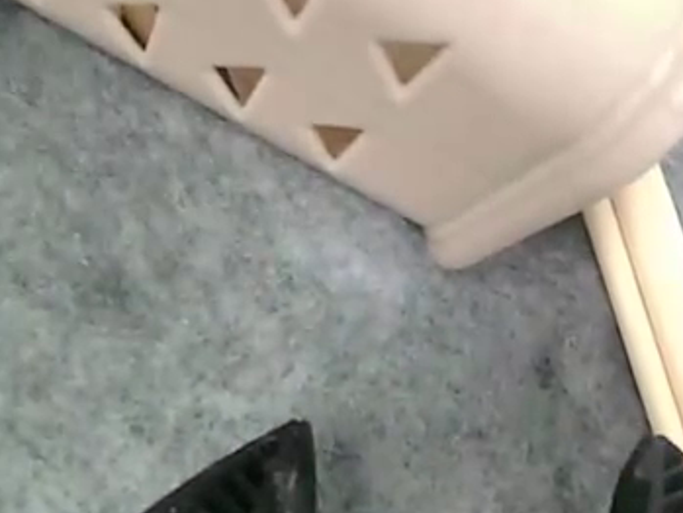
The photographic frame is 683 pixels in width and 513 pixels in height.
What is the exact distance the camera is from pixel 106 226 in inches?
5.80

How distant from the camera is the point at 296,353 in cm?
15.1

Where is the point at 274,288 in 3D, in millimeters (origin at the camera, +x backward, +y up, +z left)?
(-153, -6, 11)

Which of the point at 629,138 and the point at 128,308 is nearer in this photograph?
the point at 629,138

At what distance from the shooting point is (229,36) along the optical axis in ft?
0.420

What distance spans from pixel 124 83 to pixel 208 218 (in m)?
0.027

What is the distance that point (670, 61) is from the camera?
10.2 centimetres

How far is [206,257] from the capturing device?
15.1 centimetres

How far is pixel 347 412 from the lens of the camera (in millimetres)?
151

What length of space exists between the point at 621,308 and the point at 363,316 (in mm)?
50

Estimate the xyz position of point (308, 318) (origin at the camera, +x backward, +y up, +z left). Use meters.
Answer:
(-0.153, -0.011, 0.006)

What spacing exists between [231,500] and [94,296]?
4.9cm

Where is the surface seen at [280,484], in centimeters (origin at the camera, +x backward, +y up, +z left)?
(-11.7, -3.0, 0.8)

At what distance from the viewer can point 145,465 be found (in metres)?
0.140

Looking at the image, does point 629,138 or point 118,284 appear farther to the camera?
point 118,284

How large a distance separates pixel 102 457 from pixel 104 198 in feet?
0.138

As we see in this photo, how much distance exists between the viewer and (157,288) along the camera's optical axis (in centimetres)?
14.7

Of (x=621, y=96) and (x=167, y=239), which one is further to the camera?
(x=167, y=239)

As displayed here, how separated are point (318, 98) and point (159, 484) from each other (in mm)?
65

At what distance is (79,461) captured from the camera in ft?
0.450
